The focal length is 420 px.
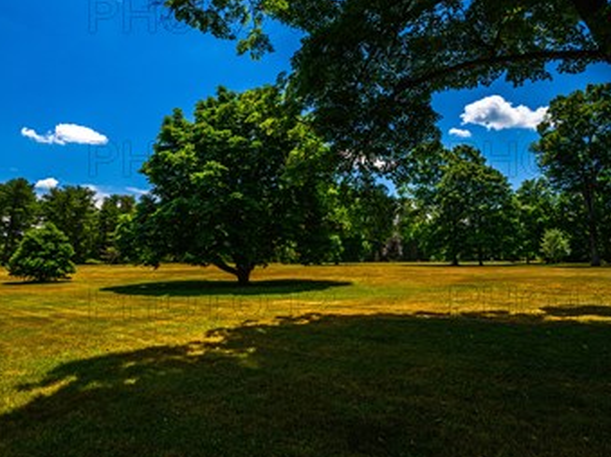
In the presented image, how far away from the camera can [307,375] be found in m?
7.44

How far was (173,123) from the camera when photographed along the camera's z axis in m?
26.5

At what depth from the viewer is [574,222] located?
2009 inches

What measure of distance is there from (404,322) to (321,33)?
26.7 ft

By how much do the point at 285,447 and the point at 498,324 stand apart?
905cm

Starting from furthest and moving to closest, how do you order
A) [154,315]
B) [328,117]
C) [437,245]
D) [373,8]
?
[437,245]
[154,315]
[328,117]
[373,8]

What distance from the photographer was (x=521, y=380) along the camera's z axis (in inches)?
285

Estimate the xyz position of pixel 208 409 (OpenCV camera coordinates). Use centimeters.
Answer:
(-140, 251, 589)

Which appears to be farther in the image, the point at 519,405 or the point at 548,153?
the point at 548,153

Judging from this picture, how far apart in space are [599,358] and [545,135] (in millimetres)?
43947

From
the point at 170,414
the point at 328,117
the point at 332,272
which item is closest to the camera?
the point at 170,414

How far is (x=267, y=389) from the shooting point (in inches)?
265

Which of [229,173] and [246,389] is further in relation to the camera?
[229,173]

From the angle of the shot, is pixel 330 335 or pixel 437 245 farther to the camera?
pixel 437 245

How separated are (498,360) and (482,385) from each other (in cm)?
166

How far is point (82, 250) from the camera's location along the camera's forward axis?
236 feet

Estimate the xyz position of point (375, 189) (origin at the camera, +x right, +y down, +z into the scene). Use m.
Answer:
(2.06, -1.23, 13.28)

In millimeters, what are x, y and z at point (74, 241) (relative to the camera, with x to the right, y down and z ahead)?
(-41972, 2354, 72318)

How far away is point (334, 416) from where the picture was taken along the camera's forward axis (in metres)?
5.67

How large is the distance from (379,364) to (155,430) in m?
4.33

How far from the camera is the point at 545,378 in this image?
7.28m

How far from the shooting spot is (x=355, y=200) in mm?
13739

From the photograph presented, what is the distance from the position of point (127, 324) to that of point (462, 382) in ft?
31.6
